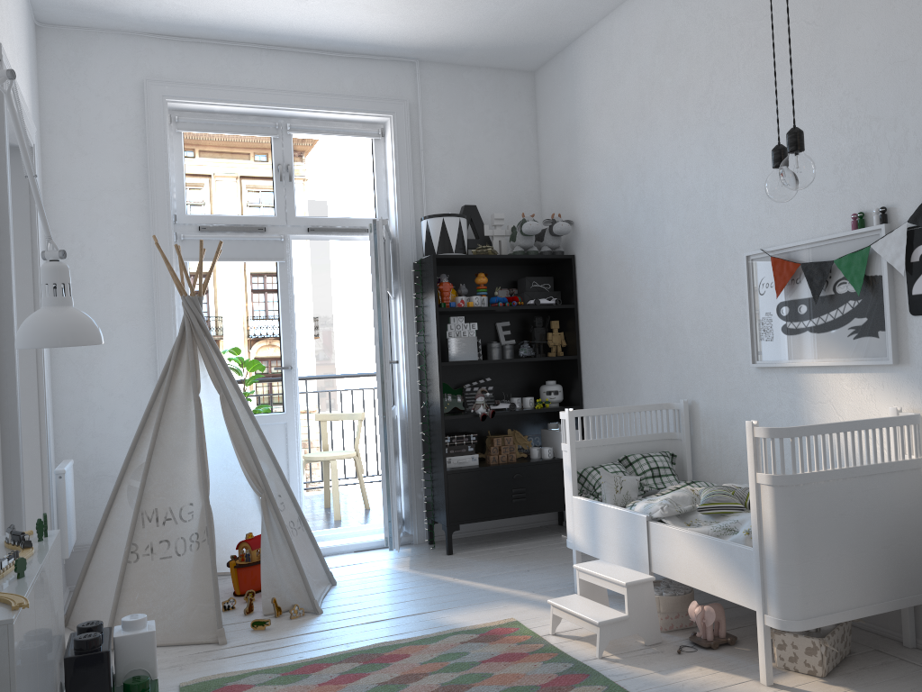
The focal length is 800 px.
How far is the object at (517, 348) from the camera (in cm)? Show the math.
Edge pixels: (488, 350), (549, 349)
Real span ≈ 37.3 cm
Span in the image = √((549 − 488)² + (350 − 349)²) = 61 px
Depth = focal length × real span ÷ span in the image = 800 × 37.3 ÷ 61 = 489.2 cm
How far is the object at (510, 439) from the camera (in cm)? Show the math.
Edge pixels: (485, 441), (532, 443)
Real span ≈ 28.1 cm
Span in the image = √((532 − 485)² + (443 − 441)²) = 47 px
Depth = focal length × real span ÷ span in the image = 800 × 28.1 ÷ 47 = 478.3 cm
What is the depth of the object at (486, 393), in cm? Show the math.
Edge pixels: (488, 377), (488, 408)
Real span ≈ 19.0 cm
Span in the image = 408 − 377 = 31 px
Depth = focal length × real span ÷ span in the image = 800 × 19.0 ÷ 31 = 490.3 cm
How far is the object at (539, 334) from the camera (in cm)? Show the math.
Edge pixels: (538, 315), (538, 357)
Real span ≈ 25.6 cm
Span in the image = 357 − 315 = 42 px
Depth = focal length × real span ÷ span in the image = 800 × 25.6 ÷ 42 = 487.6 cm
